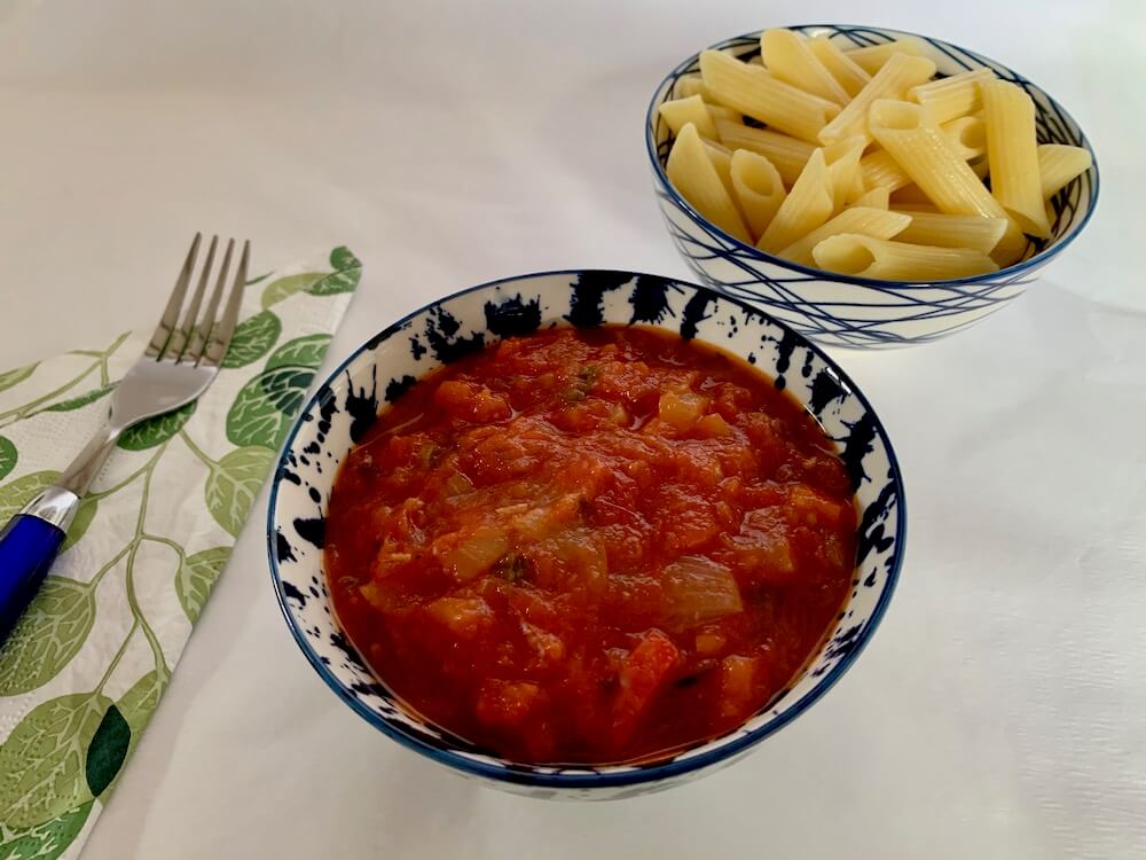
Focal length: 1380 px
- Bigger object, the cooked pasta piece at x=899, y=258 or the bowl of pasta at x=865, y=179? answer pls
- The bowl of pasta
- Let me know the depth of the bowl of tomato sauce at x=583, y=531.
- 0.276m
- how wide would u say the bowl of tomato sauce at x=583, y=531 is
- 0.128m
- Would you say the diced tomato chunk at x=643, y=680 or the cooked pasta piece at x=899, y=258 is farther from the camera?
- The cooked pasta piece
